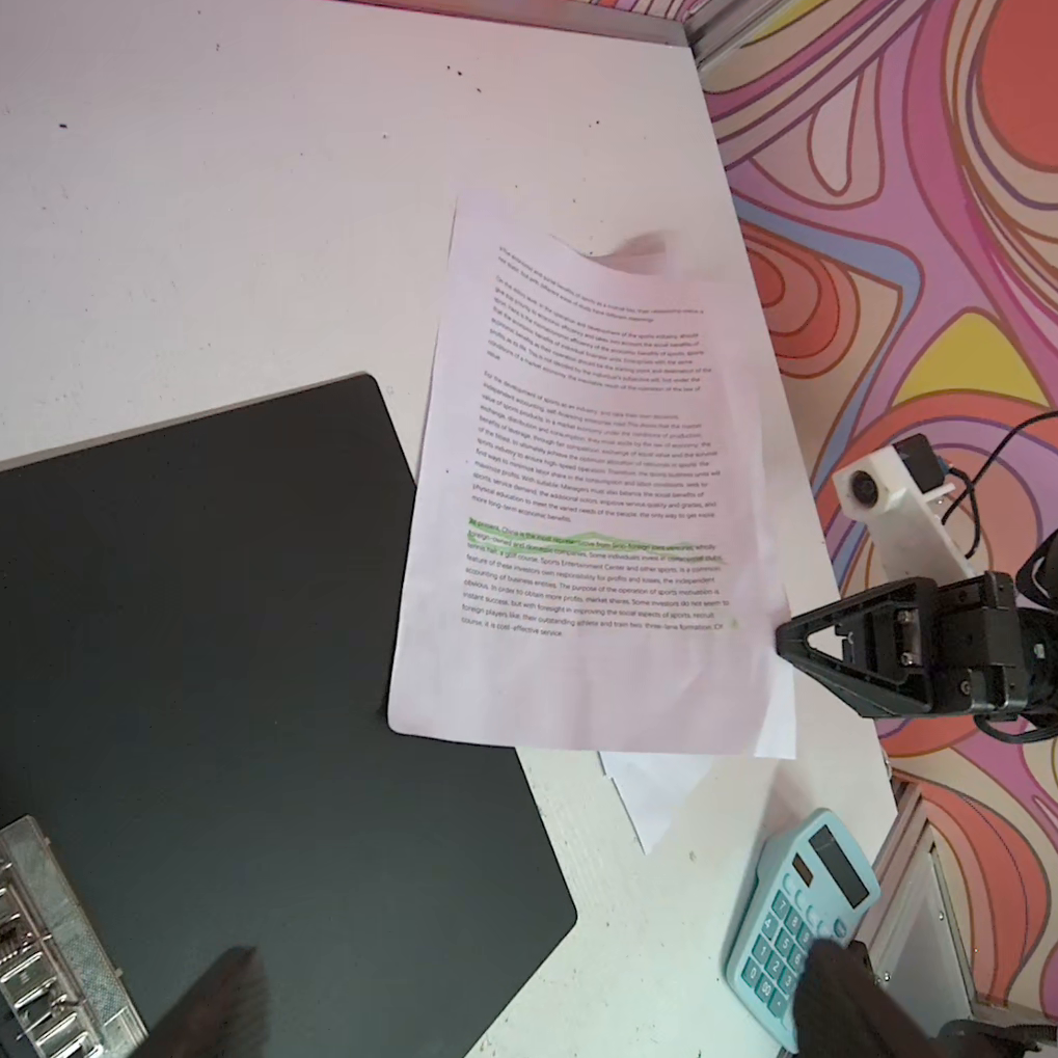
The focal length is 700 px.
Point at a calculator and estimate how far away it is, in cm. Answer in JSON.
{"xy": [816, 893], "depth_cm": 54.5}
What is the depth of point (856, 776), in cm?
66.6
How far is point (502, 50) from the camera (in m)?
0.430
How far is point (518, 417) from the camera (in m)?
0.410
